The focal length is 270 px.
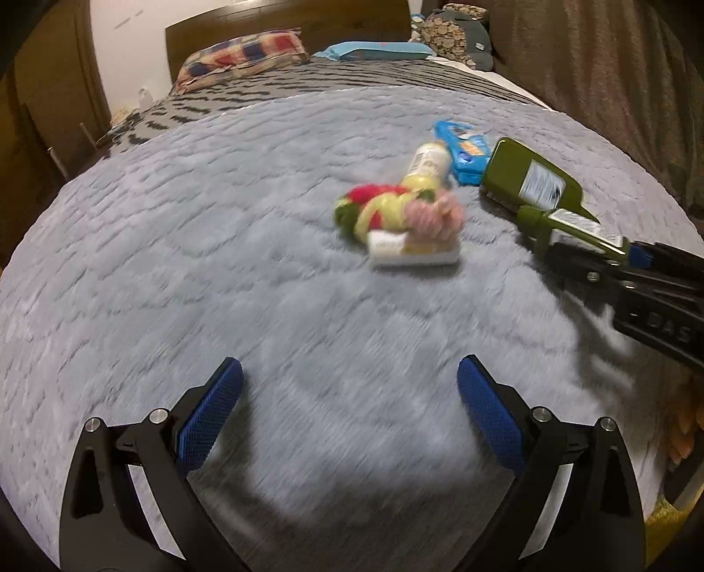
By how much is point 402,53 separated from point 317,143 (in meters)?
1.224

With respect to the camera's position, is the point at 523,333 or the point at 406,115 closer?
the point at 523,333

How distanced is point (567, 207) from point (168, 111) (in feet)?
3.739

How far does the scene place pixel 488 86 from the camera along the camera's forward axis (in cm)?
67.0

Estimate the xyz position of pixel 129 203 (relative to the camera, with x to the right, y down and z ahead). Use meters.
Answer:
(-0.252, -0.090, 0.219)

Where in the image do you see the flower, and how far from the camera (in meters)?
(396, 211), 0.134 meters

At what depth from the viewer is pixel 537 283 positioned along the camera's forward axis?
0.139 metres

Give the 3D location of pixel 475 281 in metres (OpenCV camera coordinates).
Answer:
(0.069, -0.001, 0.143)

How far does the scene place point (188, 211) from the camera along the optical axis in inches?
7.77

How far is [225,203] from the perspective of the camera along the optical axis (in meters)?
0.202

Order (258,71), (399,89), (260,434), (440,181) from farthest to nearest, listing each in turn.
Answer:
(258,71) > (399,89) > (440,181) > (260,434)

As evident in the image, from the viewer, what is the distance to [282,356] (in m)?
0.121

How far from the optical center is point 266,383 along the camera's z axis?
0.369 ft

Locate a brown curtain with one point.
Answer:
(593,66)

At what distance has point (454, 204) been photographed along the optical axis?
130 mm

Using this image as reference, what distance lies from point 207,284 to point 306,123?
266mm

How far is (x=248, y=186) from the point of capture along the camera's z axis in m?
0.216

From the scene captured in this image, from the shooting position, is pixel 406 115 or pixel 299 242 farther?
pixel 406 115

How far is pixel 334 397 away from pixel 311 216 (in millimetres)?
123

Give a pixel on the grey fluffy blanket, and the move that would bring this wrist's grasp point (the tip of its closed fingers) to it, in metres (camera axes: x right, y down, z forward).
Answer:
[175,263], offset (-0.123, -0.049, 0.029)
